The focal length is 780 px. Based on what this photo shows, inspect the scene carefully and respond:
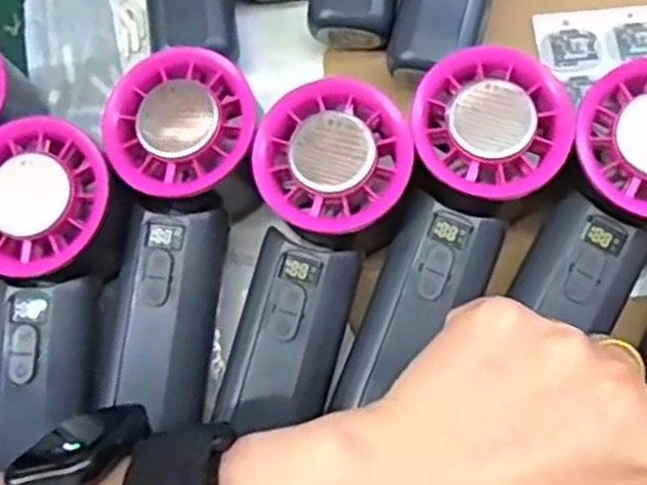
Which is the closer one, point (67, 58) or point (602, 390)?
point (602, 390)

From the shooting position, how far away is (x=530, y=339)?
0.728 feet

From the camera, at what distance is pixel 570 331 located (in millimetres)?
223

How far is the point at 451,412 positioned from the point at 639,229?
11.1 cm

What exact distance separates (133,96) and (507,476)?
0.607 ft

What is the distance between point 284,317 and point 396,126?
0.079 m

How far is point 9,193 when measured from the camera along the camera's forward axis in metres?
0.283

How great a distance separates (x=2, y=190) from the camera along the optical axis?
283mm

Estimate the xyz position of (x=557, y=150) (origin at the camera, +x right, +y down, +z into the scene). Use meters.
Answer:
(0.083, -0.033, 0.273)

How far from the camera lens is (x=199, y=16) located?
0.319 meters

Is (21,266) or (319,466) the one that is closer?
(319,466)

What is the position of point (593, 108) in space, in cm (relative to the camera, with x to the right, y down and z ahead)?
(9.7, -4.9, 27.3)

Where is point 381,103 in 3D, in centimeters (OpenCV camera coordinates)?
(2.1, -5.2, 28.2)

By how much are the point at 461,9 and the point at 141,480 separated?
212 millimetres

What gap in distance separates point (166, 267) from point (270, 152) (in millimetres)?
56

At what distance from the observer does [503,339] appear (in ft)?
0.731

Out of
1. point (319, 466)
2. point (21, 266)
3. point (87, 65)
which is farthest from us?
point (87, 65)

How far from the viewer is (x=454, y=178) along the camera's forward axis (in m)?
0.274

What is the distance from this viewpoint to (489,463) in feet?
0.690

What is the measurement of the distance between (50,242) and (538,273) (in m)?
0.175

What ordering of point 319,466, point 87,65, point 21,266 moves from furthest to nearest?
1. point 87,65
2. point 21,266
3. point 319,466

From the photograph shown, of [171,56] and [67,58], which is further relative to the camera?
[67,58]

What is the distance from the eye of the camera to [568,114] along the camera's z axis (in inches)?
10.79
